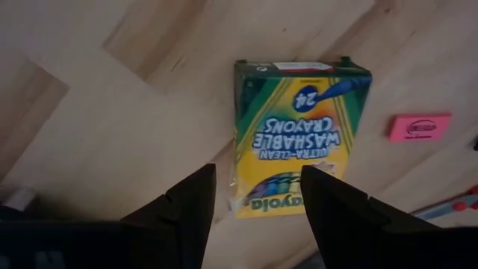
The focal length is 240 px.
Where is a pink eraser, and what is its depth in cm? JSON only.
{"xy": [415, 127], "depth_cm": 18.0}
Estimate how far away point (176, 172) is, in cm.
17.2
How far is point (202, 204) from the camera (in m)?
0.080
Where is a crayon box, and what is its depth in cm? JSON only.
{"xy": [299, 99], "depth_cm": 13.0}
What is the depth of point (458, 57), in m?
0.163
